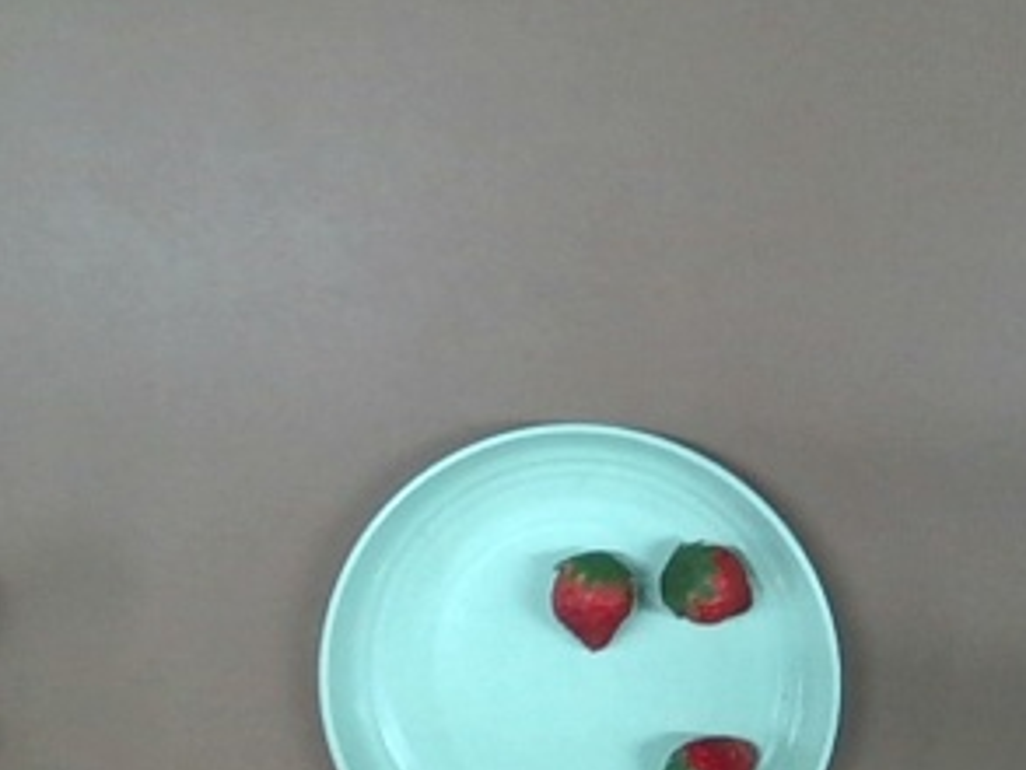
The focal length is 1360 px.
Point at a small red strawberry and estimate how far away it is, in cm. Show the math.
Location: (593, 586)
Endpoints: (559, 564), (625, 622)
Apparent size = √((625 − 559)² + (622 − 564)²) = 88 px
True size ≈ 3.3 cm
Depth = focal length × true size / apparent size = 1360 × 3.3 / 88 = 51.0 cm
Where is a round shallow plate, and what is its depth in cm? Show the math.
Location: (502, 750)
Endpoints: (323, 679), (838, 679)
Apparent size = 838 − 323 = 515 px
True size ≈ 19.7 cm
Depth = focal length × true size / apparent size = 1360 × 19.7 / 515 = 52.0 cm
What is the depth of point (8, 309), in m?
0.551
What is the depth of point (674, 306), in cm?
52.6
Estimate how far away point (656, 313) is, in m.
0.527
